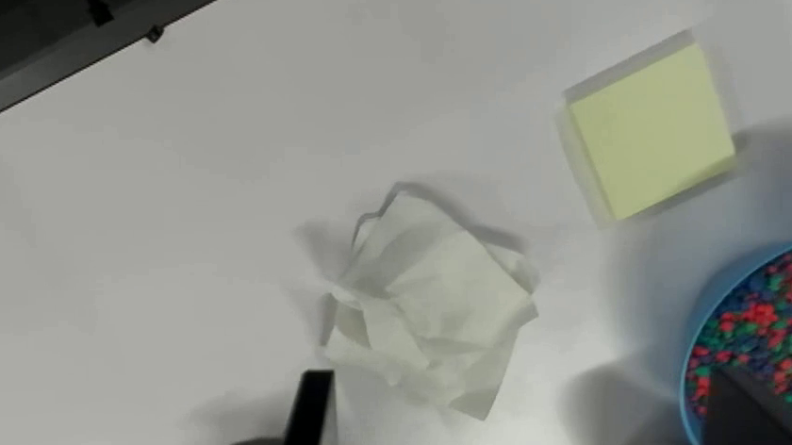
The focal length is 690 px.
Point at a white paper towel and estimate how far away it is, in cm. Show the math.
Pixel: (434, 287)
Opposite edges: (348, 266), (512, 345)
Apparent size = sqrt((512 - 348)^2 + (345 - 266)^2) = 182 px
True size ≈ 12.3 cm
Distance from the camera = focal length * true size / apparent size = 690 * 12.3 / 182 = 46.6 cm
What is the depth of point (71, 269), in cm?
45.4
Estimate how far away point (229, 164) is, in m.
0.427
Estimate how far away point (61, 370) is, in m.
0.484
